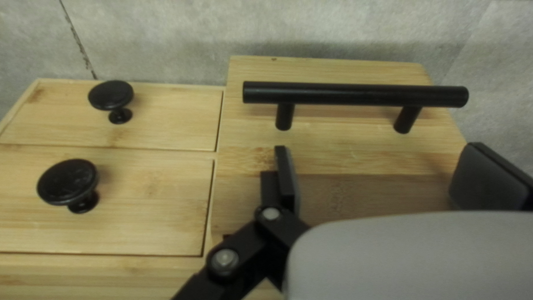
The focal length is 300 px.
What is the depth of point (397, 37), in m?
0.233
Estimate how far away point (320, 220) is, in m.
0.144
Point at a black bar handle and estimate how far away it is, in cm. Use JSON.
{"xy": [286, 94], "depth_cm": 16.7}
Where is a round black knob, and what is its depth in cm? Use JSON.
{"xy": [67, 182], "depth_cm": 16.9}
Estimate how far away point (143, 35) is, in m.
0.238
